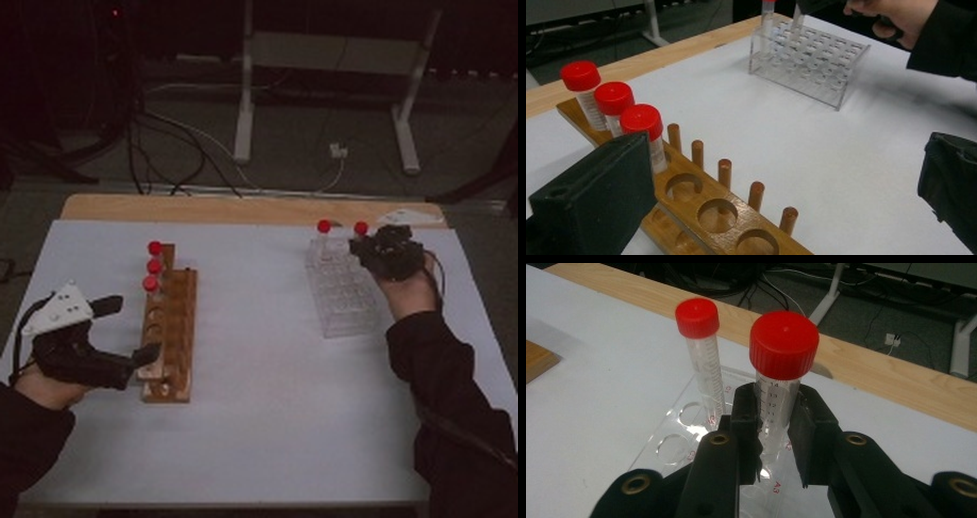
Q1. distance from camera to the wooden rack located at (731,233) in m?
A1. 0.152

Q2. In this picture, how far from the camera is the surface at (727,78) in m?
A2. 0.434

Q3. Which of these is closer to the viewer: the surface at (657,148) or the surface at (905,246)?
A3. surface at (657,148)

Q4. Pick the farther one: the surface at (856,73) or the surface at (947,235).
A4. surface at (856,73)

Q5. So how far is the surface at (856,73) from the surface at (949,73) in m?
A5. 0.121

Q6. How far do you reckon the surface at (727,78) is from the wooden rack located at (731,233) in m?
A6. 0.313

